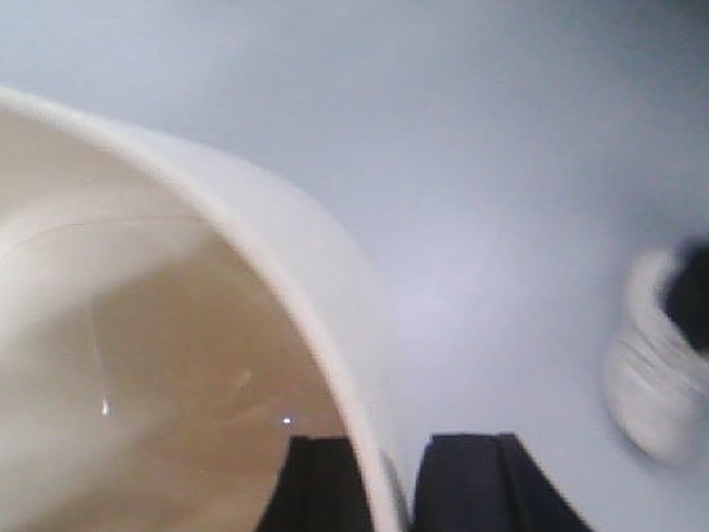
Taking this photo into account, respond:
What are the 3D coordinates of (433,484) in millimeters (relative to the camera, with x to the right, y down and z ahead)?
(11, 30, 111)

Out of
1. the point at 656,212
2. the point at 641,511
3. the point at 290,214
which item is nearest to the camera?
the point at 290,214

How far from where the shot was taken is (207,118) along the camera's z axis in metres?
1.39

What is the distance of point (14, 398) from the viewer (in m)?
0.21

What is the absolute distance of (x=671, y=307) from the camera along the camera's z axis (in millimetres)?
912

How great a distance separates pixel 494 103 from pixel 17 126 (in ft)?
4.12

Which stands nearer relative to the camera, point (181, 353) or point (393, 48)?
point (181, 353)

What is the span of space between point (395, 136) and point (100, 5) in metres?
0.62

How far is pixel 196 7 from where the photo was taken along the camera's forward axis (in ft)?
5.00

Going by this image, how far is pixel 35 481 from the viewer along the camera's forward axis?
20.9cm

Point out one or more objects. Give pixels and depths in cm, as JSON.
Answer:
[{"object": "white bin", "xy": [90, 400], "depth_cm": 21.9}]

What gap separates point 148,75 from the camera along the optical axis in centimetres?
144.7

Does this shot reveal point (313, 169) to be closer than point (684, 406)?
No

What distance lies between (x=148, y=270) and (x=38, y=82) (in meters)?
1.37

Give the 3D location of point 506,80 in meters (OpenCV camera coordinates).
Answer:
(0.257, -0.316, 1.386)

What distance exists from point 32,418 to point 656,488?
964mm

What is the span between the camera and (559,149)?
130.6 centimetres

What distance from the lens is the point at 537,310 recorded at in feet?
3.81
